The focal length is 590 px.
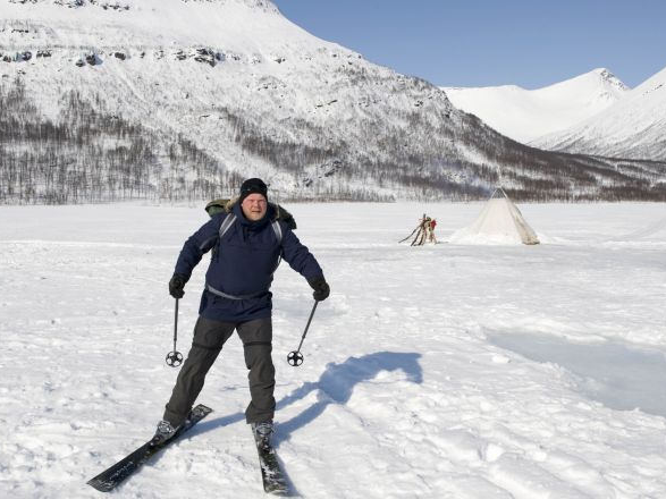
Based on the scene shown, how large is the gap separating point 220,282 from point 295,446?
1.38 meters

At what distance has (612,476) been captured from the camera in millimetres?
4027

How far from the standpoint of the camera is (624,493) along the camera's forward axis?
3806 mm

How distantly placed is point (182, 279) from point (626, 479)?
135 inches

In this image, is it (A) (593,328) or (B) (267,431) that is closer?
(B) (267,431)

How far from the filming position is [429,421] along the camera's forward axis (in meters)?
5.03

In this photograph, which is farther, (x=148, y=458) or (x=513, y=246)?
(x=513, y=246)

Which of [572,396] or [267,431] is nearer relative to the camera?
[267,431]

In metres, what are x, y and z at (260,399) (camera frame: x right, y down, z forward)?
(-0.54, 1.12, 4.45)

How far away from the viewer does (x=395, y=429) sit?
4.86m

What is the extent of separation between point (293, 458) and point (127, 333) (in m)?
4.65

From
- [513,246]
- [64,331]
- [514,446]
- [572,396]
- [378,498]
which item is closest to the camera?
[378,498]

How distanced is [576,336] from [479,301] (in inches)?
105

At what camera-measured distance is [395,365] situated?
676 cm

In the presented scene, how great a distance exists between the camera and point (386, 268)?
16.4 metres

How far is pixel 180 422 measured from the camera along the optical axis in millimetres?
4447

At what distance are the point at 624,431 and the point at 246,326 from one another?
3149mm

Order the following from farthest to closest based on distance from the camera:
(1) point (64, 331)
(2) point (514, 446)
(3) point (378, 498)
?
(1) point (64, 331)
(2) point (514, 446)
(3) point (378, 498)

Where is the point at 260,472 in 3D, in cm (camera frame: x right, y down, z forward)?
(-50, 153, 409)

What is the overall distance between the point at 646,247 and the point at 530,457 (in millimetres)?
22566

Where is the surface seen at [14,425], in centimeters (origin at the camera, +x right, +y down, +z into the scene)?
(-252, 140, 472)

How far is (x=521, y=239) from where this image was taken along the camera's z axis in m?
24.1

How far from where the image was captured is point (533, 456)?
4.35 metres
